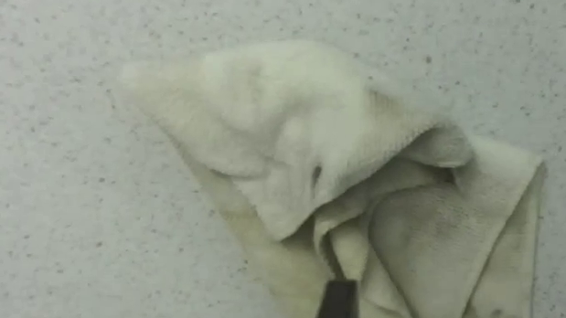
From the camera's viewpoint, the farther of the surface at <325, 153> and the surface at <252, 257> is the surface at <252, 257>.
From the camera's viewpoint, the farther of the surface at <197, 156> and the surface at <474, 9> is the surface at <197, 156>.
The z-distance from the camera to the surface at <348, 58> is 28.9 cm.
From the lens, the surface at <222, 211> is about 32.6 cm away.
